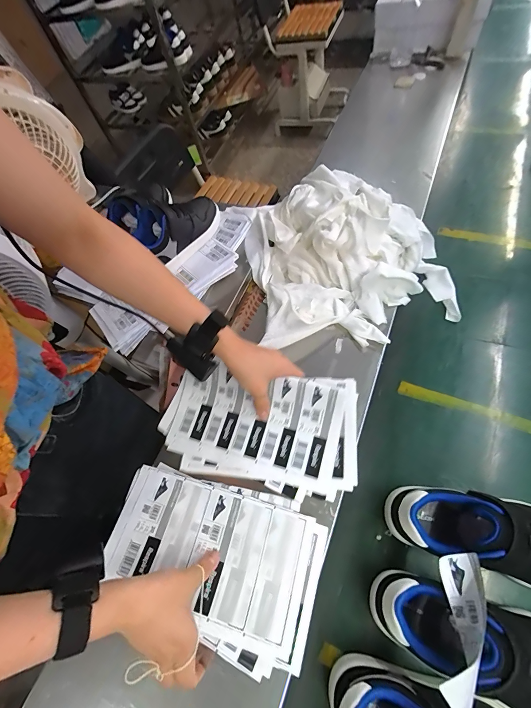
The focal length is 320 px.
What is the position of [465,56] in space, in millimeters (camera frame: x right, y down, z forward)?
(536, -795, 844)

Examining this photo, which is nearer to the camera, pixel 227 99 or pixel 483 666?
pixel 483 666

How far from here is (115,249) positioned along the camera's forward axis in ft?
1.136

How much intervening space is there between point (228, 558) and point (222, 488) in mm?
81

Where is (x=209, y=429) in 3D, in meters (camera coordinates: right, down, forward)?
(-0.082, 0.110, 0.461)

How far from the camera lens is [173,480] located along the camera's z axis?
437 millimetres

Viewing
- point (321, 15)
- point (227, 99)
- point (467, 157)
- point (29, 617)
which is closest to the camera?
point (29, 617)

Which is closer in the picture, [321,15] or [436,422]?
[436,422]

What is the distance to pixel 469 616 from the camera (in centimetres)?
29.6

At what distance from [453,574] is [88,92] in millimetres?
2393

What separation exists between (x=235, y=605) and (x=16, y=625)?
213mm

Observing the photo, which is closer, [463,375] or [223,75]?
[463,375]

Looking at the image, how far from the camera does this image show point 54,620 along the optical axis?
256mm

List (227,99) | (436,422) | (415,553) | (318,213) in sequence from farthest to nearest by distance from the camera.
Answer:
(227,99)
(318,213)
(436,422)
(415,553)

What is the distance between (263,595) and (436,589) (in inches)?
7.37

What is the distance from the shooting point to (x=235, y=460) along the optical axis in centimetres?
43.7

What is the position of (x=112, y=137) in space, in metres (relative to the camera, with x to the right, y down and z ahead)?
(-0.887, -1.258, 1.833)

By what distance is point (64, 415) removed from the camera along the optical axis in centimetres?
35.7

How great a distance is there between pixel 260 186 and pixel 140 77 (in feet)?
4.736

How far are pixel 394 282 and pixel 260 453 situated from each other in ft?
1.092

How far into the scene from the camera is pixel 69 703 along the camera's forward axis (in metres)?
0.356

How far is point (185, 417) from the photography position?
1.555ft

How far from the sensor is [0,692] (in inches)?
33.65
